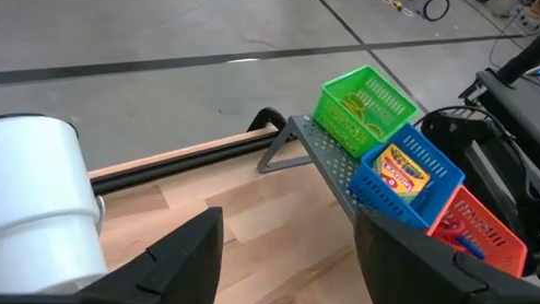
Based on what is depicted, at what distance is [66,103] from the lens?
5.137 ft

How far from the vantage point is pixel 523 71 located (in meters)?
0.982

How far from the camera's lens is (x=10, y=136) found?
28.5cm

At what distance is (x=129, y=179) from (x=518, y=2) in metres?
7.017

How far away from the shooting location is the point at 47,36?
1.764 m

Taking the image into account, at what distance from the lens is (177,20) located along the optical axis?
2.303 meters

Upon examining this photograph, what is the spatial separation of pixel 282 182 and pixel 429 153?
0.237 metres

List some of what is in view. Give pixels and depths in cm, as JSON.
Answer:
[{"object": "white cylinder", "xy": [22, 203], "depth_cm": 26.8}, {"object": "yellow-green crayon box", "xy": [402, 168], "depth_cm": 48.8}]

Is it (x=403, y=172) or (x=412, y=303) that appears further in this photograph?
(x=403, y=172)

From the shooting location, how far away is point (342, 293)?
53.2 centimetres

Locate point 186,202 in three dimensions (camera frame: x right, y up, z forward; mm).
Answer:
(-123, -75, 514)

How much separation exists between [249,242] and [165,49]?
71.38 inches

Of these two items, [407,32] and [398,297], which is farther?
[407,32]

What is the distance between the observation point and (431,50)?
385.5 cm

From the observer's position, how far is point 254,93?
2154mm

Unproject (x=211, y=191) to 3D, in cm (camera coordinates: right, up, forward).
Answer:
(-9.1, -6.2, 54.6)

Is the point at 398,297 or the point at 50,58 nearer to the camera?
the point at 398,297

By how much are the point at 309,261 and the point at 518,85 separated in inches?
34.39
